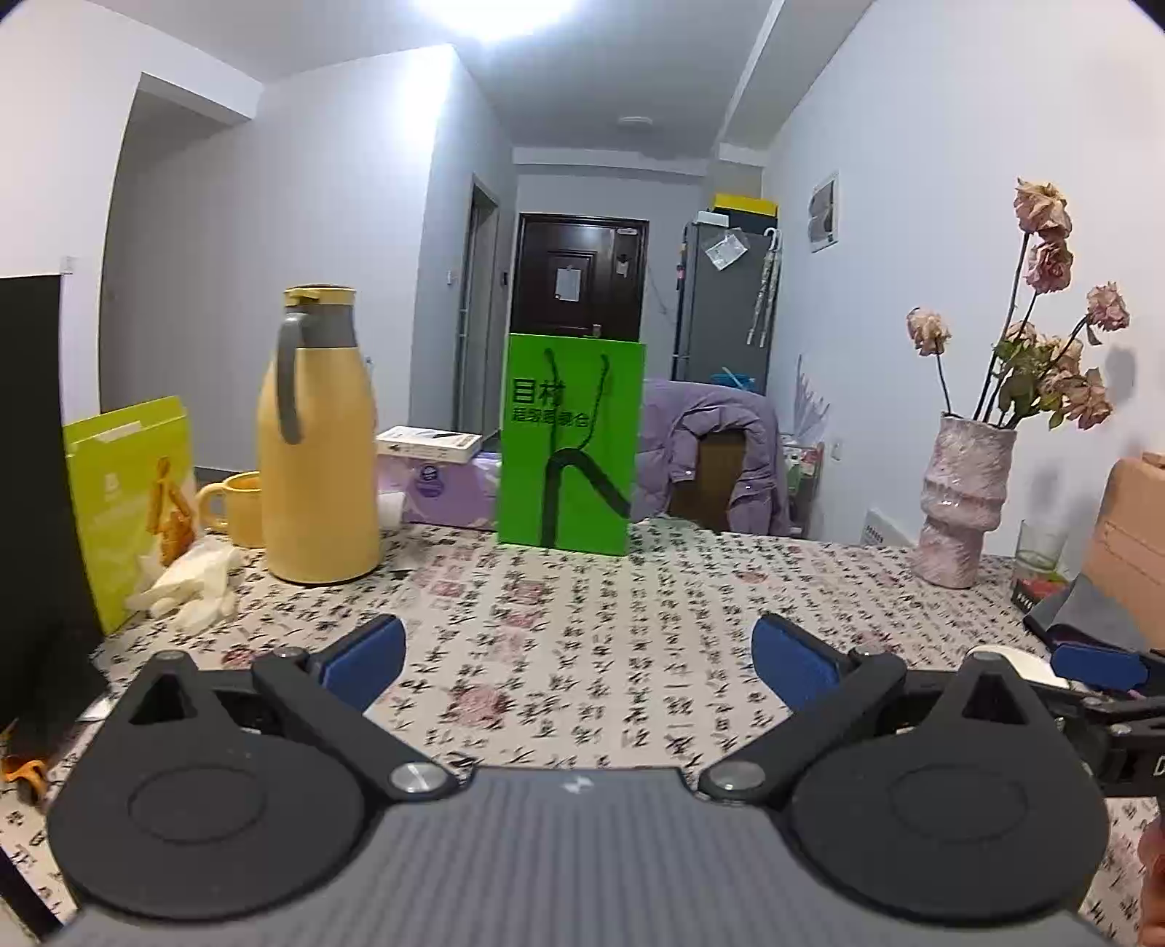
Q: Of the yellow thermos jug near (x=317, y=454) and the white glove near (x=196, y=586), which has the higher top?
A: The yellow thermos jug
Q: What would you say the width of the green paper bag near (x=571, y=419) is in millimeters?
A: 172 mm
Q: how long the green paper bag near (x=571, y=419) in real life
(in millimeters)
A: 276 mm
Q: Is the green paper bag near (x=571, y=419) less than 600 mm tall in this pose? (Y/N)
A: Y
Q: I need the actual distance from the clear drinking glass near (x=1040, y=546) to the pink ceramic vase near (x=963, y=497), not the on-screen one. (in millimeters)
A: 191 mm
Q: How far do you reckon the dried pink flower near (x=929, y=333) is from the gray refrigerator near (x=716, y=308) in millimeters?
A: 2649 mm
